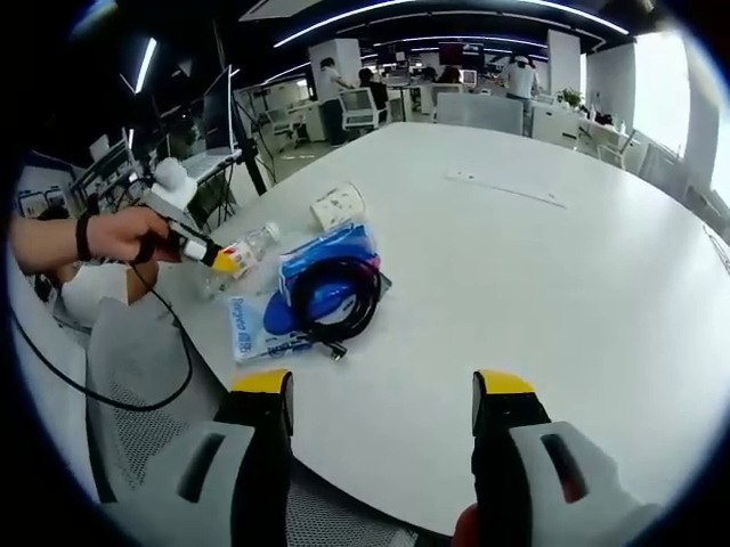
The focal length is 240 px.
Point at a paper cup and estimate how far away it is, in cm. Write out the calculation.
Position in the image: (340, 205)
Endpoints: (317, 220), (362, 198)
Apparent size = √((362 - 317)² + (220 - 198)²) = 50 px
Physical size ≈ 8.4 cm
Depth = focal length · physical size / apparent size = 240 · 8.4 / 50 = 40.3 cm
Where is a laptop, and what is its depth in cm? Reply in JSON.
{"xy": [221, 153], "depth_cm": 52.0}
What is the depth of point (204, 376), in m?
0.24
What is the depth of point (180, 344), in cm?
27.1
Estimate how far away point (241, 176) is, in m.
1.63
